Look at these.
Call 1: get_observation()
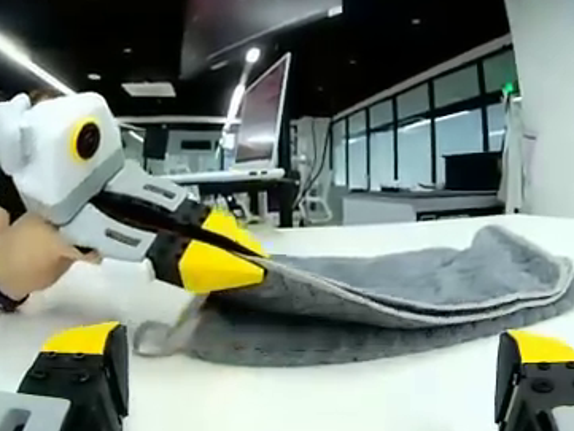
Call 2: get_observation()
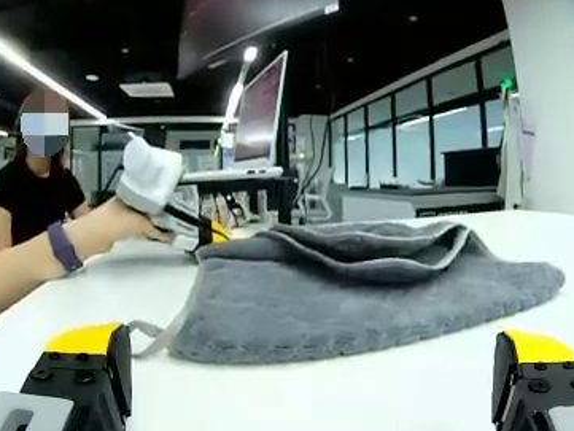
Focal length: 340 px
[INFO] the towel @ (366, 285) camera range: 290 millimeters.
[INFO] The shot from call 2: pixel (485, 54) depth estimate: 3207 millimeters.
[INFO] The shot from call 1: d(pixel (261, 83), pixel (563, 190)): 2400 millimeters.
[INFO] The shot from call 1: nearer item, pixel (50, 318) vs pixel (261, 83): Pixel (50, 318).
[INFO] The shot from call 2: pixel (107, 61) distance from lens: 3823 millimeters.
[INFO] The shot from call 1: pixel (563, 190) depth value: 1890 millimeters.
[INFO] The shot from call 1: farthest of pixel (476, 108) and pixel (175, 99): Pixel (175, 99).
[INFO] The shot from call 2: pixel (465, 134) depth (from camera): 3770 millimeters.
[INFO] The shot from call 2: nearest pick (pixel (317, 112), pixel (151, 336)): Pixel (151, 336).
